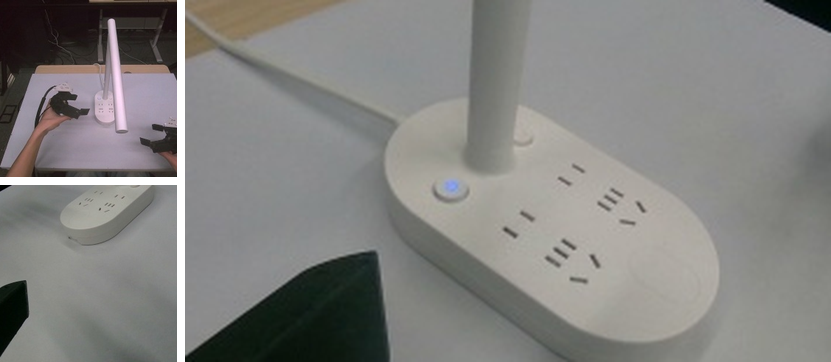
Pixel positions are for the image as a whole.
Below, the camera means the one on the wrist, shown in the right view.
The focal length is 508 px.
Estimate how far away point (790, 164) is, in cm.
35.5
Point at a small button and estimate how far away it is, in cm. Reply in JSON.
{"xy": [449, 188], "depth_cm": 23.7}
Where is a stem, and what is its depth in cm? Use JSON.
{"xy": [498, 50], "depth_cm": 19.8}
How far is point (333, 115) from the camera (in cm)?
29.6
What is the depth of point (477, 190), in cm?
24.2
